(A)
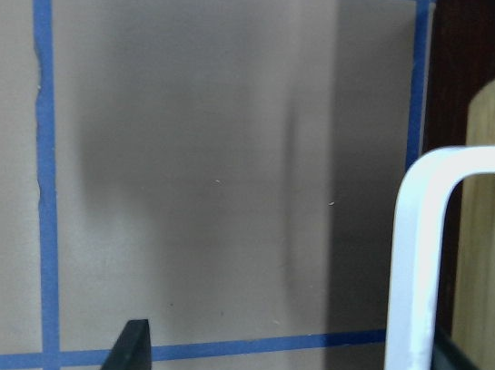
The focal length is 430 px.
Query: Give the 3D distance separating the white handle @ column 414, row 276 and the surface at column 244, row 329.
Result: roughly 0.18 m
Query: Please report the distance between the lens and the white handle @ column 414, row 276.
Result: roughly 0.13 m
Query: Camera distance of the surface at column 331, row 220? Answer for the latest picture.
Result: roughly 0.30 m
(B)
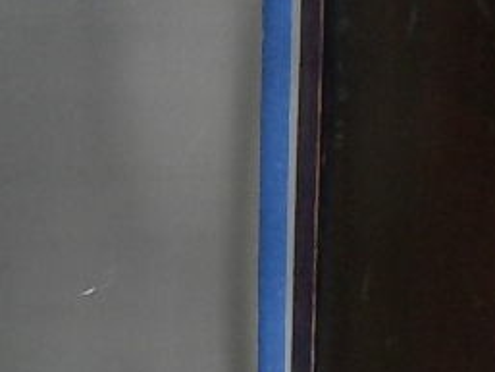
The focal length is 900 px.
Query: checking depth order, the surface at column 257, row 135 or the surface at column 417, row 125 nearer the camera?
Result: the surface at column 417, row 125
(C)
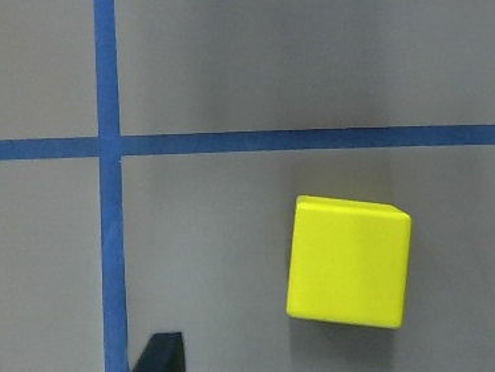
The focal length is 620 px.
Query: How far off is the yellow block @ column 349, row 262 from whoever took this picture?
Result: roughly 0.28 m
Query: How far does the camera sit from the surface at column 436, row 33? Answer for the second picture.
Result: roughly 0.24 m
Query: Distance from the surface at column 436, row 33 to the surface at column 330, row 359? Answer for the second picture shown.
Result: roughly 0.10 m
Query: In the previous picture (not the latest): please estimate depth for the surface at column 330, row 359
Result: roughly 0.27 m
